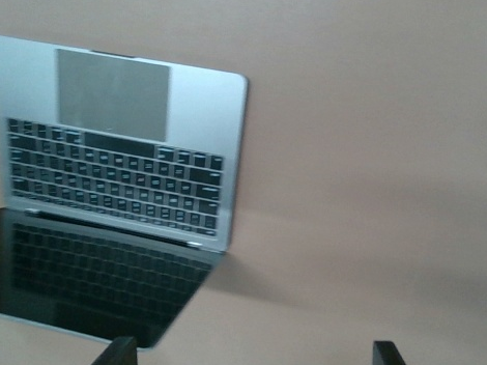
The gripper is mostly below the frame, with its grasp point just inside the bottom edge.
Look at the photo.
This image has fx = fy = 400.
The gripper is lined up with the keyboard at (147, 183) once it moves 5.9 in to the left and 1.8 in up.
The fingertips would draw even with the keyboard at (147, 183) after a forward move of 12.8 in.
